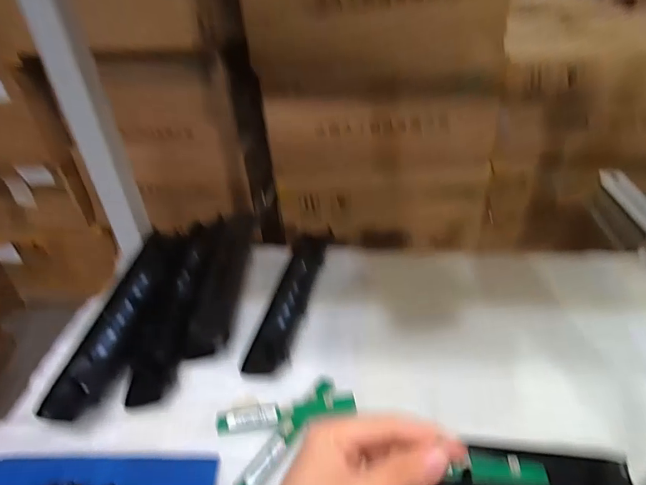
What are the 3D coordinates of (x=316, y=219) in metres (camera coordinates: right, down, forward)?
(-0.017, -0.063, 1.168)

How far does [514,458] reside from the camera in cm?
36.9

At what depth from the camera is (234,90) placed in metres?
1.210

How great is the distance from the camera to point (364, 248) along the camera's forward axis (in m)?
1.217

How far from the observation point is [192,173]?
1.373 metres

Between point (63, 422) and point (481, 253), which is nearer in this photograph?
point (63, 422)

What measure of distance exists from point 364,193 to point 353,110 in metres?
0.230

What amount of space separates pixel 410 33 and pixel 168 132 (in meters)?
0.747

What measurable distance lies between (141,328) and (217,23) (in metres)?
0.860

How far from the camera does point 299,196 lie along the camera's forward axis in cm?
114.1

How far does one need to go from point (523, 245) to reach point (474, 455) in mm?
945

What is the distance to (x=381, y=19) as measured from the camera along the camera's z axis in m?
0.896

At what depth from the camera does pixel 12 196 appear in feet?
4.690

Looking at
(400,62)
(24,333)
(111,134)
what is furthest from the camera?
(24,333)

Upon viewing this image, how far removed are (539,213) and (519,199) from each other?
0.075 meters

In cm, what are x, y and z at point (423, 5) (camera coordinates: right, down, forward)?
(20.7, -48.5, 88.1)

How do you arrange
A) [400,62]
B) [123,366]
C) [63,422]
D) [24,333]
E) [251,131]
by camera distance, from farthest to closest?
[24,333]
[251,131]
[400,62]
[123,366]
[63,422]

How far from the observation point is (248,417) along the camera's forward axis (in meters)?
0.432

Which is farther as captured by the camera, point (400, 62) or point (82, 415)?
point (400, 62)

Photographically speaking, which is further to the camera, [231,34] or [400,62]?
[231,34]

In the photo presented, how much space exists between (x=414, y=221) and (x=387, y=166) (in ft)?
0.578

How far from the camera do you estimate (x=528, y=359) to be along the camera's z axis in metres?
0.463

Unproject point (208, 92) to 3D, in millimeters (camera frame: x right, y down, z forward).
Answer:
(-313, -409, 1172)
